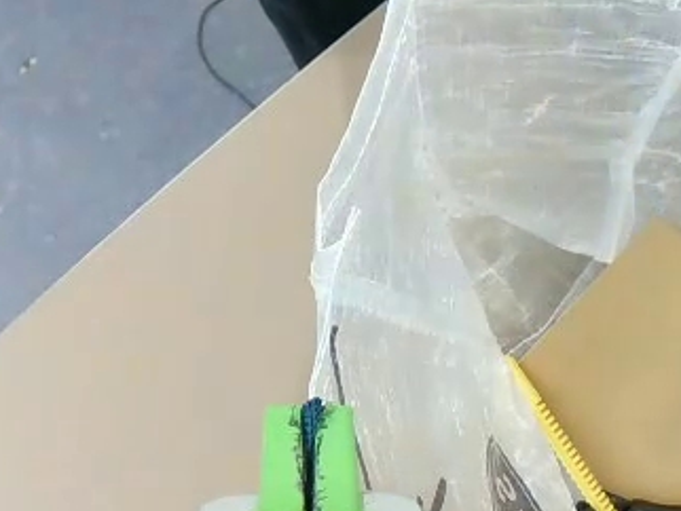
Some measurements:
- viewer distance to the spot at pixel (x=83, y=389): 43.4 cm
- the spot at pixel (x=227, y=153) distance from viewpoint: 46.8 cm
- the spot at pixel (x=102, y=476) range from camera: 41.8 cm
- measured depth of the spot at pixel (x=675, y=311): 34.4 cm
- the spot at pixel (x=104, y=328)–the spot at pixel (x=83, y=389) distance: 3.9 cm
- more remote of the spot at pixel (x=104, y=328) and the spot at pixel (x=597, y=32): The spot at pixel (x=104, y=328)
- the spot at pixel (x=227, y=153) → the spot at pixel (x=102, y=476) length: 21.0 cm
- Distance (the spot at pixel (x=275, y=393), the spot at pixel (x=597, y=32)): 26.1 cm
